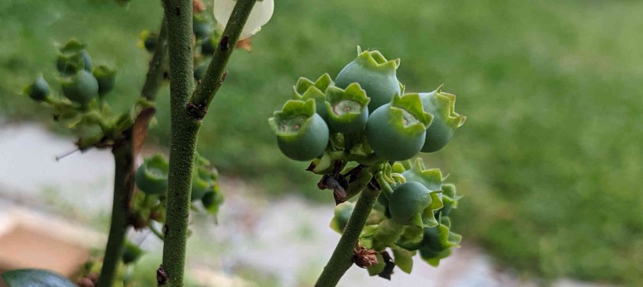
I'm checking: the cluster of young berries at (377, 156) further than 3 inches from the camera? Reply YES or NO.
YES
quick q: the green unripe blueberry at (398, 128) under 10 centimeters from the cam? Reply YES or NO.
NO
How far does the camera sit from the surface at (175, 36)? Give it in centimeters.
About 14.9 centimeters from the camera.
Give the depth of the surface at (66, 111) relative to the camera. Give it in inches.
Roughly 7.8 inches from the viewpoint.
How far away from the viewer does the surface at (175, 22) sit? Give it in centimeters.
Somewhere near 14.9 centimeters.
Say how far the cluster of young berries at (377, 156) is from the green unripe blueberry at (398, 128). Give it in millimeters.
~9 millimeters
